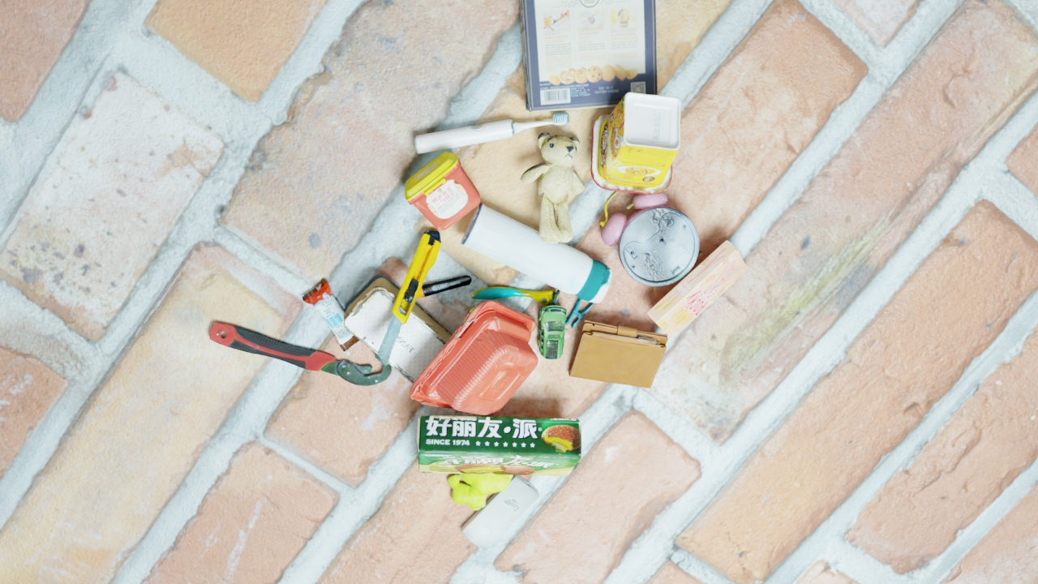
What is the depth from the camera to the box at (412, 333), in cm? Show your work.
Opposite edges: (358, 295), (431, 360)
Real size parallel to the image plane ≈ 14.4 cm
Apparent size = sqrt((431 - 358)^2 + (360 - 295)^2) = 98 px
Focal length ≈ 740 px
Depth = focal length * real size / apparent size = 740 * 14.4 / 98 = 108.7 cm
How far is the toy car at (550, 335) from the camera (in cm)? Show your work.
Opposite edges: (553, 304), (548, 359)
Real size parallel to the image plane ≈ 8.4 cm
Apparent size = sqrt((553 - 548)^2 + (359 - 304)^2) = 55 px
Depth = focal length * real size / apparent size = 740 * 8.4 / 55 = 113.0 cm
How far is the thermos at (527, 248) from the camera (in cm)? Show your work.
Opposite edges: (470, 223), (607, 289)
Real size parallel to the image plane ≈ 22.1 cm
Apparent size = sqrt((607 - 470)^2 + (289 - 223)^2) = 152 px
Depth = focal length * real size / apparent size = 740 * 22.1 / 152 = 107.6 cm
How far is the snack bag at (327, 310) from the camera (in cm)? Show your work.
Opposite edges: (313, 287), (357, 342)
Real size parallel to the image plane ≈ 10.4 cm
Apparent size = sqrt((357 - 313)^2 + (342 - 287)^2) = 70 px
Depth = focal length * real size / apparent size = 740 * 10.4 / 70 = 109.9 cm
